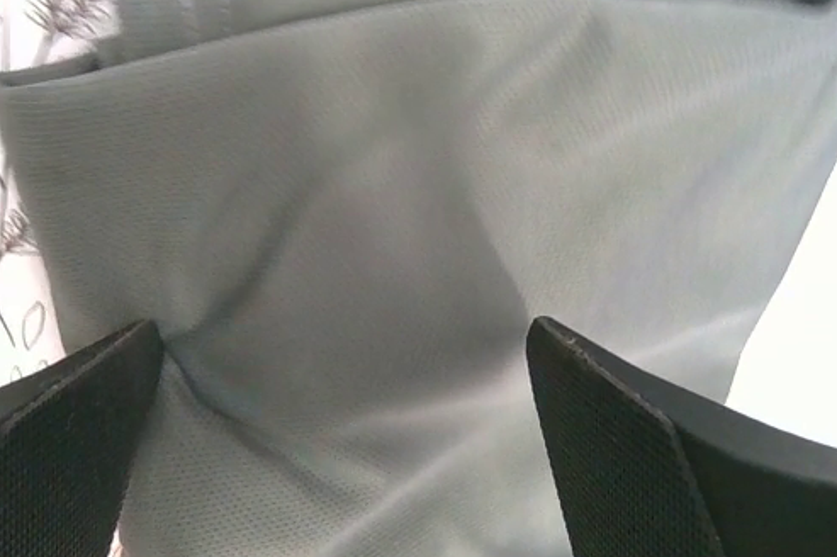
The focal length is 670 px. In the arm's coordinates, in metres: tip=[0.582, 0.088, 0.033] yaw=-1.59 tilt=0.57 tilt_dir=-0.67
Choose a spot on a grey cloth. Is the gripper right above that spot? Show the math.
Grey cloth: at (340, 177)
Where the gripper would land: (322, 300)
Error right in the image ≈ 0.005 m
Error up in the image ≈ 0.030 m
Image right, in the arm's axes = (cos(yaw), sin(yaw)) = (cos(-1.59), sin(-1.59)) = (-0.019, -1.000)
Image up, in the arm's axes = (-sin(yaw), cos(yaw)) = (1.000, -0.019)
Move = error right · image right + error up · image up = 0.005 · (-0.019, -1.000) + 0.030 · (1.000, -0.019) = (0.030, -0.006) m
Target = tip + move = (0.582, 0.088) + (0.030, -0.006) = (0.612, 0.082) m
Distance to move = √(0.030² + (-0.006)²) = 0.031 m
Lined up (within 0.02 m)? 0.031 ≥ 0.02, so no
